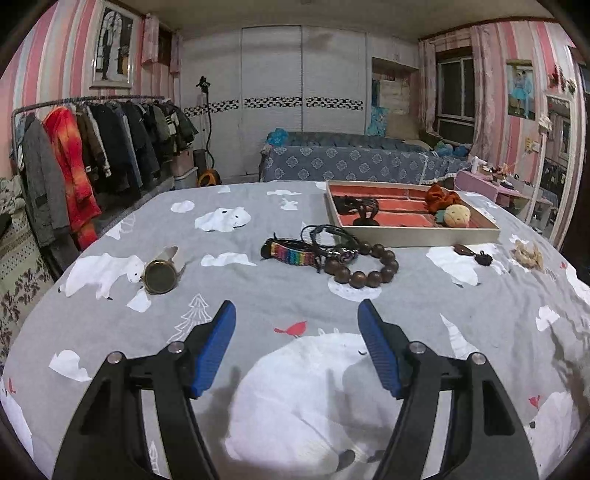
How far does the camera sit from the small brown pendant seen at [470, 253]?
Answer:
29.4 cm
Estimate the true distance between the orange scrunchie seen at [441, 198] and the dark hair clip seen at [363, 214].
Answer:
21.0 cm
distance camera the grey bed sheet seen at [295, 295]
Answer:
24.3 cm
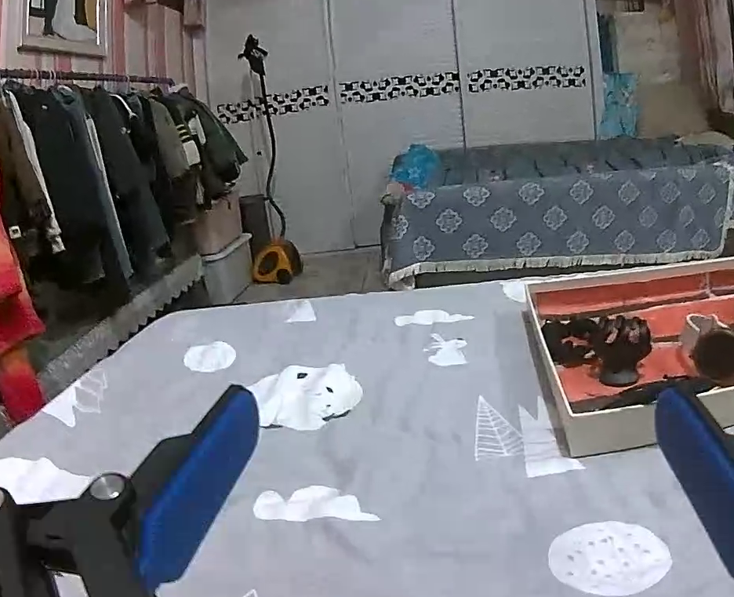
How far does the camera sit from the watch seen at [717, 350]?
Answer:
28.8 cm
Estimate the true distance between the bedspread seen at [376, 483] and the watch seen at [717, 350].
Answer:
26.2 cm
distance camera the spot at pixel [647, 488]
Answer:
23.1 cm
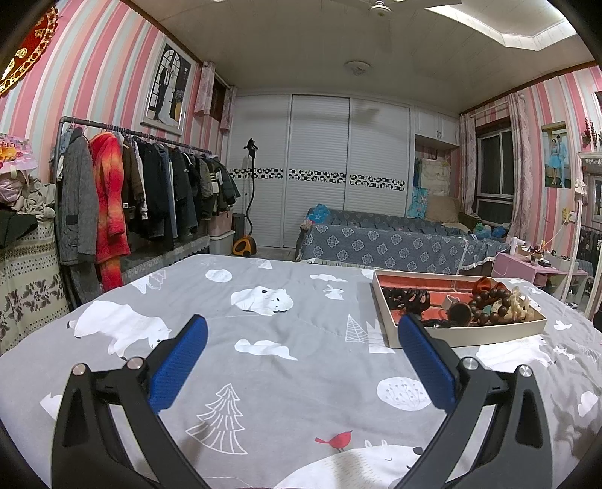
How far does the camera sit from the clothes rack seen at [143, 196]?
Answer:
116.4 cm
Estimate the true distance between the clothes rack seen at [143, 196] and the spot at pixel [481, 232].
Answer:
333.2 cm
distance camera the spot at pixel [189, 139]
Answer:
242.8 cm
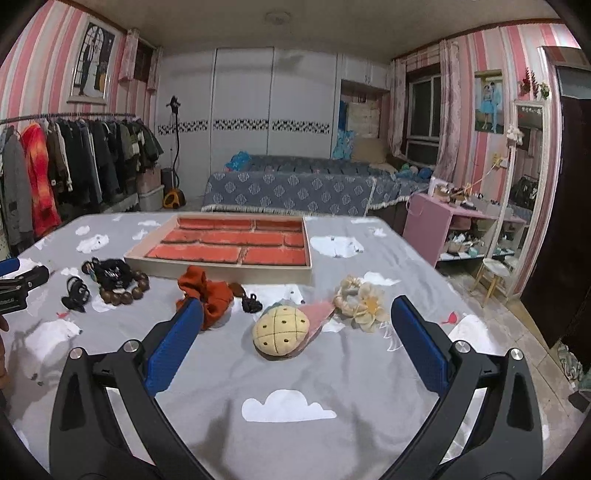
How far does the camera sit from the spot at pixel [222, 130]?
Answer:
319.9 cm
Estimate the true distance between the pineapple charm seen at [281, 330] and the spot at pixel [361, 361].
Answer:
9.4 cm
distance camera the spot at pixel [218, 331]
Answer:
24.7 cm
